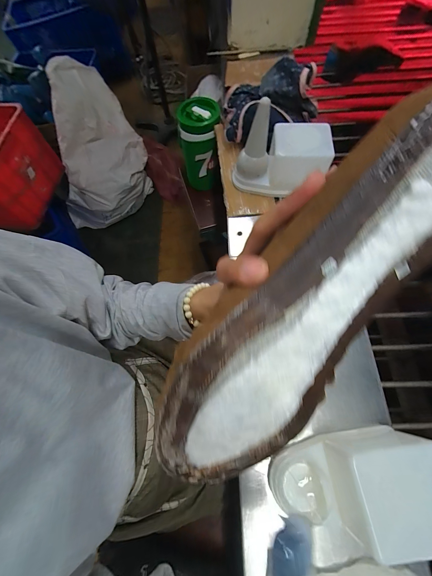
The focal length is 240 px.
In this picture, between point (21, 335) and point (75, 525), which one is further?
point (75, 525)

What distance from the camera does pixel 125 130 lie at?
1.26 m

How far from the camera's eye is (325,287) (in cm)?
12.0

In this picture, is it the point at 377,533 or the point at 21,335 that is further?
the point at 377,533

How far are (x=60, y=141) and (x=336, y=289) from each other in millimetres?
1491

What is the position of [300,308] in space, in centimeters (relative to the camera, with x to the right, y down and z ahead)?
(4.3, 1.1, 12.4)

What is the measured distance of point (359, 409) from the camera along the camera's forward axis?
388mm

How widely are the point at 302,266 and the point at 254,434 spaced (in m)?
0.11

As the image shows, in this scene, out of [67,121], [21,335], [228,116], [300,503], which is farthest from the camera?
[67,121]

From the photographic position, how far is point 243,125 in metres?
0.56

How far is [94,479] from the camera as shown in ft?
0.89

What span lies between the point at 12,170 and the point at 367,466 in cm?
140.3

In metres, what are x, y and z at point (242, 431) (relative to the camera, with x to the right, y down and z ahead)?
(0.017, 0.092, 0.154)

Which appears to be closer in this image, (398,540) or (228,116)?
(398,540)

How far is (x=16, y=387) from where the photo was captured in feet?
0.65

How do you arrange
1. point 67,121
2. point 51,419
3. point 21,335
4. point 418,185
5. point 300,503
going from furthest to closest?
point 67,121 > point 300,503 > point 51,419 > point 21,335 > point 418,185

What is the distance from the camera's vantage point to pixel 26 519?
0.20 meters

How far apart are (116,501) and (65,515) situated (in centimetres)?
8.0

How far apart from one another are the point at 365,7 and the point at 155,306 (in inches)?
55.99

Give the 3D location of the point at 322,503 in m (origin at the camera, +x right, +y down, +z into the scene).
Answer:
(0.137, 0.276, 0.310)

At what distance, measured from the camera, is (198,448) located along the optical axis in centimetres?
16.1

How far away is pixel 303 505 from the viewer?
32.0 centimetres

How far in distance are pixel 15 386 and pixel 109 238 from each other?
149.9cm
